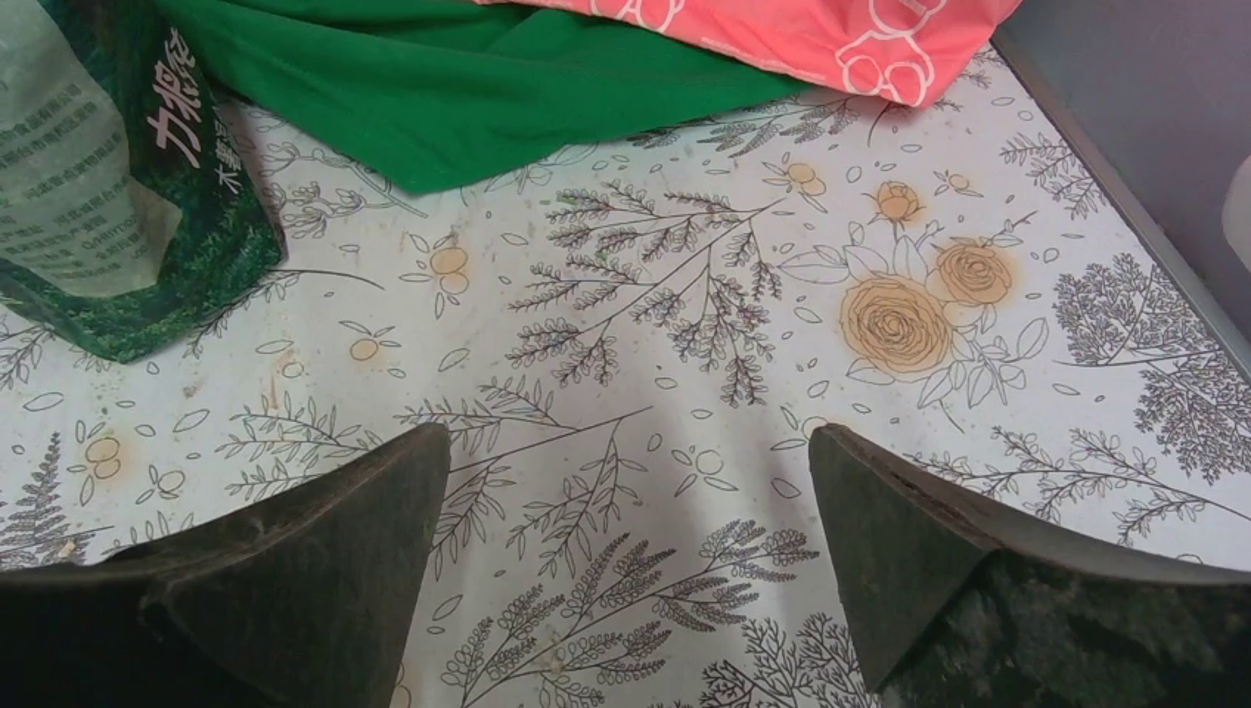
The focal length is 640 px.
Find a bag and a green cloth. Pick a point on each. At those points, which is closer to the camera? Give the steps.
Bag: pixel (140, 239), depth ≈ 16.8 cm
Green cloth: pixel (444, 87), depth ≈ 22.6 cm
Compare the depths: 16.8 < 22.6
Answer: bag
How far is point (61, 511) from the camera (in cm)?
17.8
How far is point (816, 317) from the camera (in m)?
0.221
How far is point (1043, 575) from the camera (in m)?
0.066
